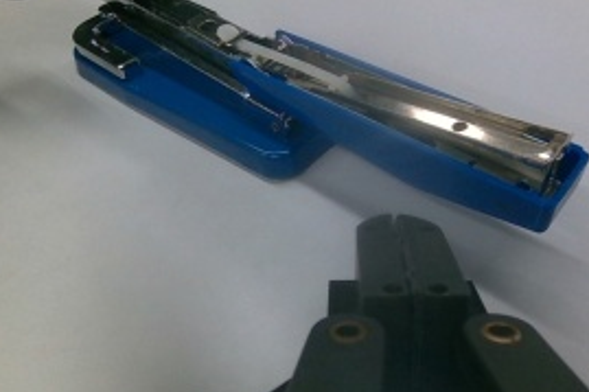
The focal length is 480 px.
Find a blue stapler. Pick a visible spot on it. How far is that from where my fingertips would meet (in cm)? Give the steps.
Where the fingertips would meet: pixel (389, 252), depth ≈ 11.2 cm
Blue stapler: pixel (272, 99), depth ≈ 15.9 cm
Forward = object depth − fingertip depth = 15.9 − 11.2 = 4.7 cm
Right of the fingertips ≈ -3.5 cm
Down from the fingertips ≈ -4.8 cm
Straight-line distance = √(forward² + right² + down²) = √(4.7² + (-3.5)² + (-4.8)²) = 7.6 cm
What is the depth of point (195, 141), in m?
0.183
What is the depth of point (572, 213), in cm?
15.4
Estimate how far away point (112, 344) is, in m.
0.132
